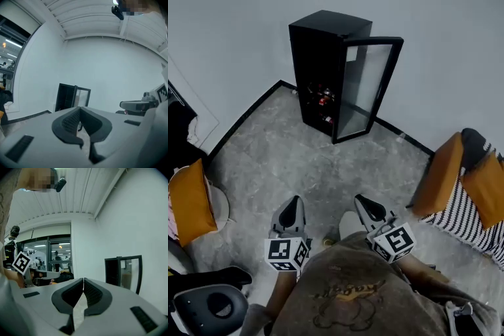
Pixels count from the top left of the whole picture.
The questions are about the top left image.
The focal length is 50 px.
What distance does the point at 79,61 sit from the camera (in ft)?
4.43

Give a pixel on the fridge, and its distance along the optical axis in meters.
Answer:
(68, 98), 1.148 meters

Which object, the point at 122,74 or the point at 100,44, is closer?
the point at 122,74

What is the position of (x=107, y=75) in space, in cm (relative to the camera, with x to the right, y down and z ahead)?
(59.4, -21.5, 117.1)

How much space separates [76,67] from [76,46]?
83.2 centimetres

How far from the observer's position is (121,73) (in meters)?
1.11

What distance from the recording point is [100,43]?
4.283ft

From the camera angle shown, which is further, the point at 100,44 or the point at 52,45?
the point at 100,44

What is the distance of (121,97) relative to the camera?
1048 millimetres

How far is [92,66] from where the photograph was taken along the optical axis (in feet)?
4.16

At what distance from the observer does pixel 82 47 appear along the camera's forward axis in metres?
1.40

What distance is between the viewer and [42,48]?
82.9 centimetres

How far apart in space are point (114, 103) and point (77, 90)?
952mm

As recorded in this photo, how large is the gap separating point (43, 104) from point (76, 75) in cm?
129.6

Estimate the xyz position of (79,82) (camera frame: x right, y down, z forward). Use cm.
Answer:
(-11.5, -4.7, 127.9)

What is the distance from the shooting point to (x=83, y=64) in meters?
1.32

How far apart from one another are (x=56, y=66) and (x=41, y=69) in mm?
562
